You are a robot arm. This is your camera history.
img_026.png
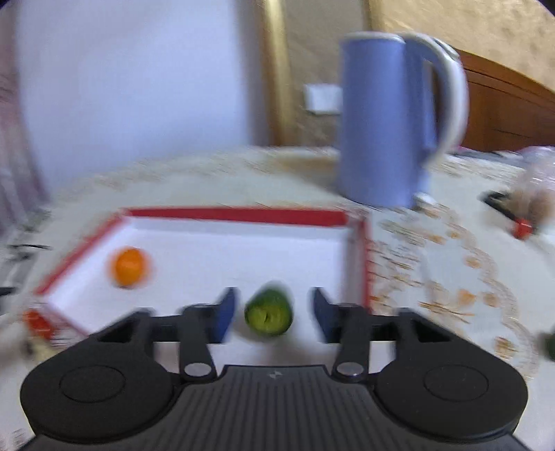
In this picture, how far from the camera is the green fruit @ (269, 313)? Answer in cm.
14.4 cm
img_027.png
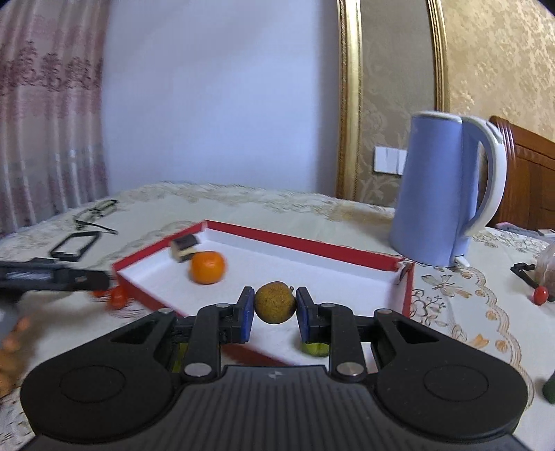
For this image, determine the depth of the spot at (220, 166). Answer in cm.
106.5 cm
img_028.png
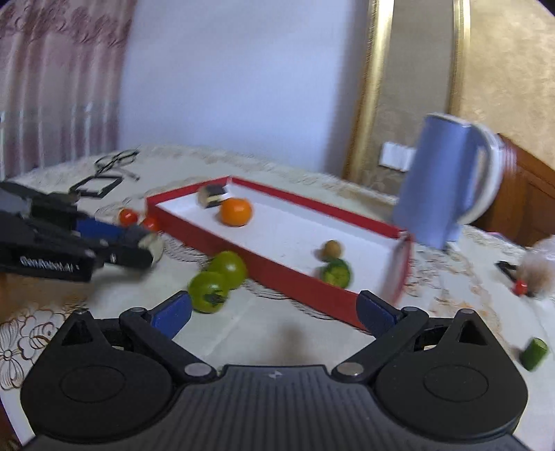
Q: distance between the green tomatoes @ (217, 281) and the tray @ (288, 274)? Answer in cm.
6.3 cm
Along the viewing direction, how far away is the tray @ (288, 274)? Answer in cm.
22.2 cm
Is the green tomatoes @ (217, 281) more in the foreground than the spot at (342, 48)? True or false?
true
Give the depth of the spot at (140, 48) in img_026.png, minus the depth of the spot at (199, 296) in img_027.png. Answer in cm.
41.1 cm
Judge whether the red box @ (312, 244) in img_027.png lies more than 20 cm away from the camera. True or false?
true
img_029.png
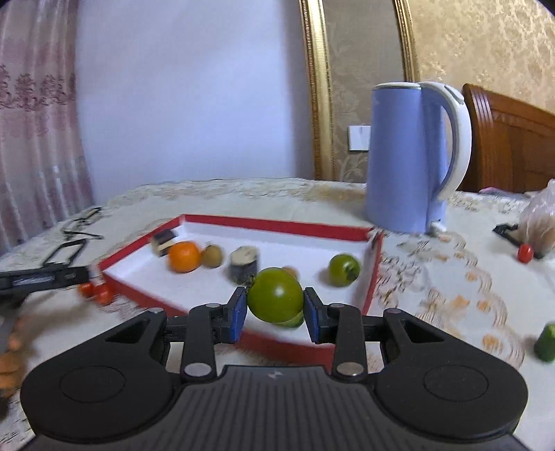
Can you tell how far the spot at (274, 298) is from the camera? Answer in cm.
12.8 cm
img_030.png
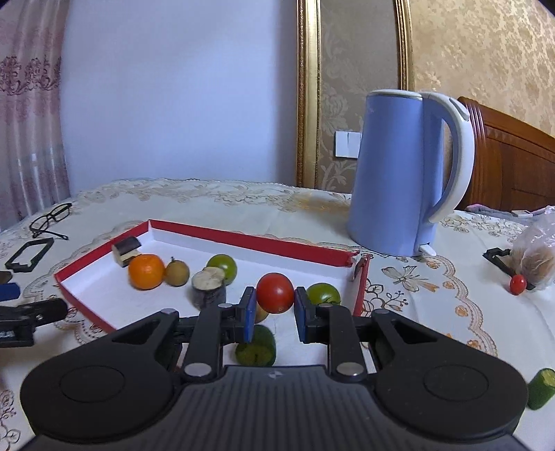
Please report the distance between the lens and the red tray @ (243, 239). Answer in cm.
32.5 cm
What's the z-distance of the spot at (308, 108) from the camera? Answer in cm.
77.9 cm
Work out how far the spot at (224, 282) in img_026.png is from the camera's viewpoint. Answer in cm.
23.7 cm
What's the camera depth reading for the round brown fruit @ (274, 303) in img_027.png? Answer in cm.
12.7 cm
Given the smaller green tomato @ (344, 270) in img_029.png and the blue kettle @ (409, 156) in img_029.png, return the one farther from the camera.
the blue kettle
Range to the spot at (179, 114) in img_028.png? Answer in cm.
109.2 cm
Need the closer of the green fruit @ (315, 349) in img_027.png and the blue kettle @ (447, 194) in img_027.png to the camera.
the green fruit
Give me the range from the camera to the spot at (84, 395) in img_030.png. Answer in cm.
3.8 cm
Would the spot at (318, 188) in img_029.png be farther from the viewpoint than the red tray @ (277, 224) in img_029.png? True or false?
true
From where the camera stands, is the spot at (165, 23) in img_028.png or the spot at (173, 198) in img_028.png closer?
the spot at (173, 198) in img_028.png
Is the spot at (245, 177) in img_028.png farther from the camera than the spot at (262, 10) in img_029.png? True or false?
false
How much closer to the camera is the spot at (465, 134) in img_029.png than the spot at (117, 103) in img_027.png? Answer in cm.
80.9 cm
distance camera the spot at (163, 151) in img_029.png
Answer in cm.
106.0 cm
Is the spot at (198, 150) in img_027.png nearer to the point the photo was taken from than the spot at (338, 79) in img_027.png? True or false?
false
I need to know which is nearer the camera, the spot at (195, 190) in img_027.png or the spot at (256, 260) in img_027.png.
the spot at (256, 260) in img_027.png
